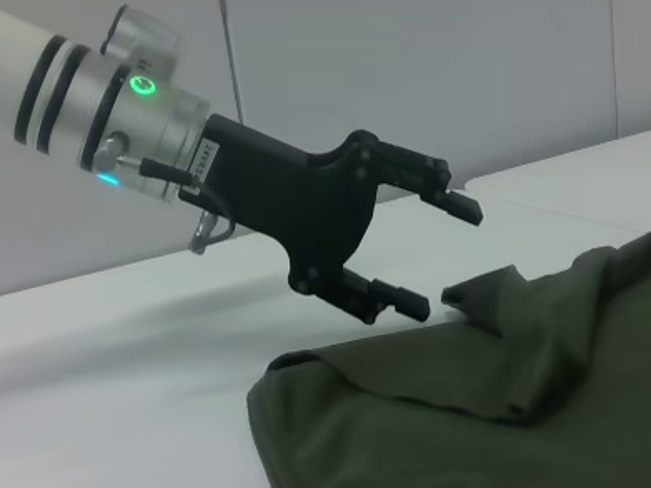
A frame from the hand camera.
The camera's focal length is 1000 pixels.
> How far does the shirt at (590,432) lie from the point of view of this shot?
42.3 cm
> I'm trying to tell which is farther from the camera, pixel (20,217) or pixel (257,184).
pixel (20,217)
> Please estimate how far the shirt at (590,432) lies from pixel (20,217).
49.1 cm
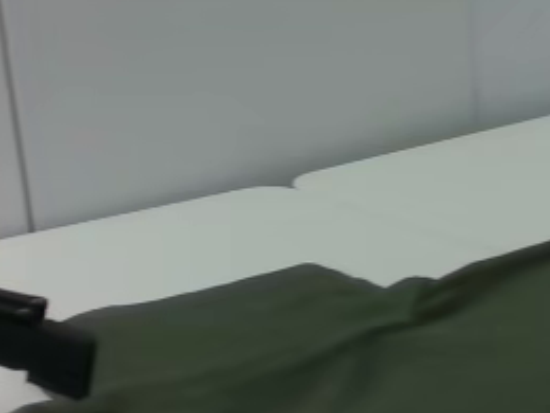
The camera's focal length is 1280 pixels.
> How far does pixel (168,322) lie from the point of view of this shot?
65.2 cm
> I'm trying to tell which is farther from the camera, pixel (115,411) or pixel (460,13).
pixel (460,13)
> Please estimate how far pixel (3,346) lies from pixel (115,411).
7.8 cm
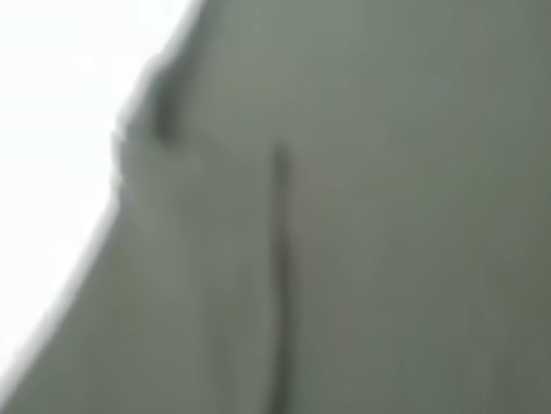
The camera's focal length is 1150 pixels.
> How far does pixel (259,236) lie from the point of view of this shot?
49.6 cm
> I'm trying to tell which is farther from the camera, pixel (99,367) or pixel (325,359).
pixel (99,367)
> Please estimate how far pixel (396,314) lies from pixel (56,40).
36.9 cm
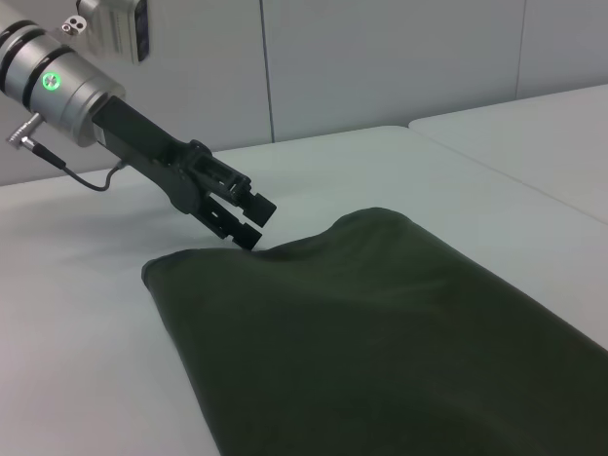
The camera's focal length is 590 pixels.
> How far does the cloth at (382,337) lie from the point of view of this shot?
37.9 cm
> I'm trying to tell which is farther from the camera, pixel (135,132) or pixel (57,212).
pixel (57,212)
> Please estimate how far pixel (414,76) lies from the cloth at (382,337).
53.6 cm
